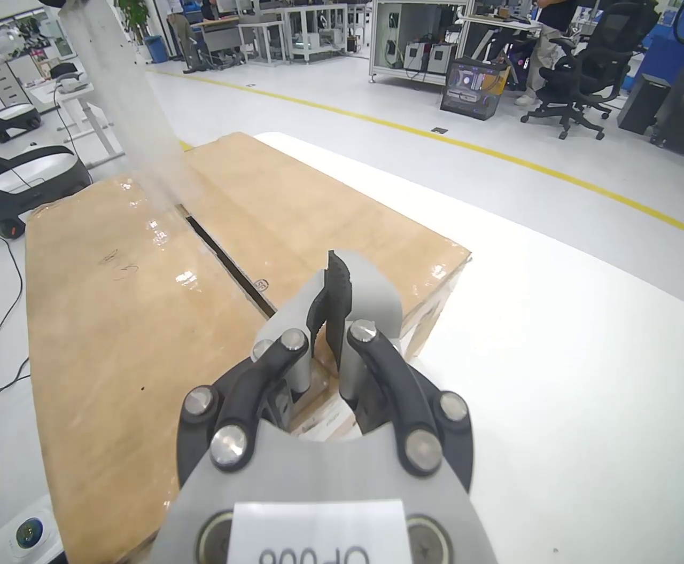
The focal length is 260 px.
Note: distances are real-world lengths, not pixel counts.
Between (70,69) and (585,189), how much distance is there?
4525 millimetres

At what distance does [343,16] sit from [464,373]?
20.079ft

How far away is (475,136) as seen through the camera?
2099 millimetres

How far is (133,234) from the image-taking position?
0.180 metres

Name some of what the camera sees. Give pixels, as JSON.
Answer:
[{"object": "tape", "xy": [134, 127]}]

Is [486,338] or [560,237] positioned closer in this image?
[486,338]

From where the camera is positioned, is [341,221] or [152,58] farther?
[152,58]

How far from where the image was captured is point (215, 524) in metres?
0.047

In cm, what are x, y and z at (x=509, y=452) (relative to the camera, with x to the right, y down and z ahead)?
(16.1, 16.4, 21.9)

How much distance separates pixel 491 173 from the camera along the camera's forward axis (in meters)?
1.716

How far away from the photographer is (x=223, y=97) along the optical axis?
305.5cm

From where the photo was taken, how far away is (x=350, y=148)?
2023mm

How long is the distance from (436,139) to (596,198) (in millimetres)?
1200

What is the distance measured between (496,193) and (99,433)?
1.935 m

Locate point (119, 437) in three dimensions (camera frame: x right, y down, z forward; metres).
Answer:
(-0.090, 0.069, 0.101)

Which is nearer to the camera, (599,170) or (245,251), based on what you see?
(245,251)

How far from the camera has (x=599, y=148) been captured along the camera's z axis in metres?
1.948

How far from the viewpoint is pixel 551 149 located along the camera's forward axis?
1.927 meters
